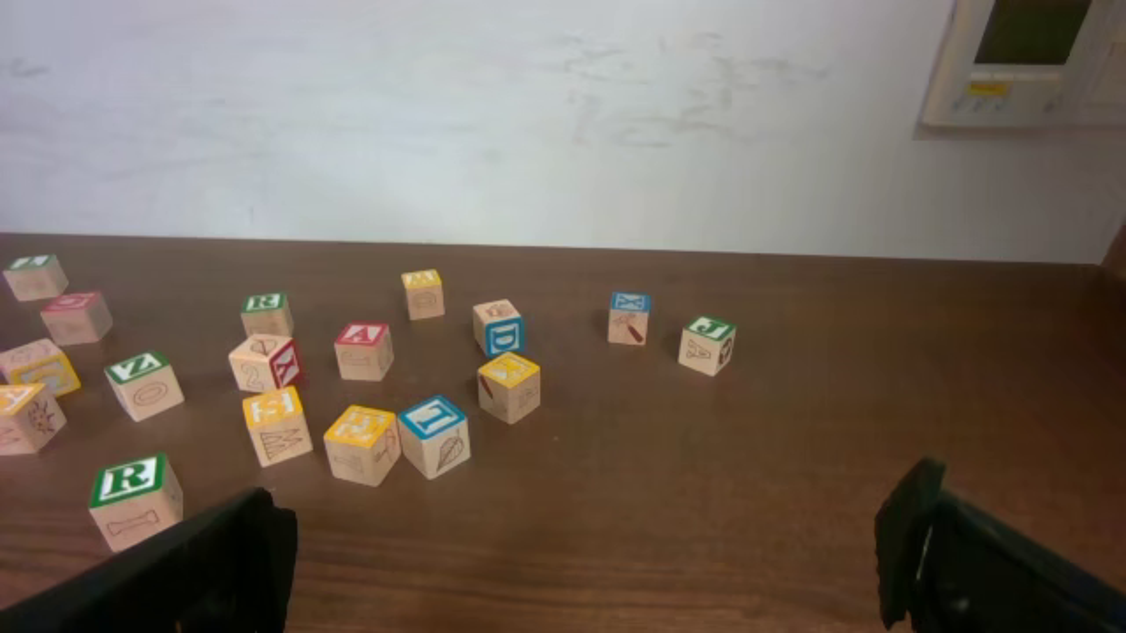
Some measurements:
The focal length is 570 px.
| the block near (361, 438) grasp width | 0.044 meters. |
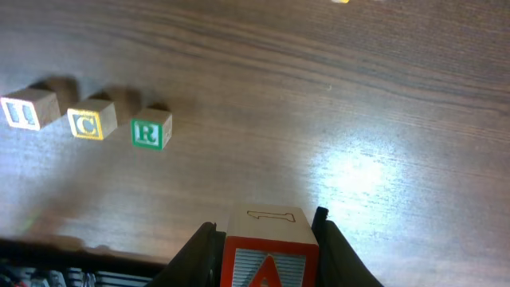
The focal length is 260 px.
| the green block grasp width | 0.031 meters. |
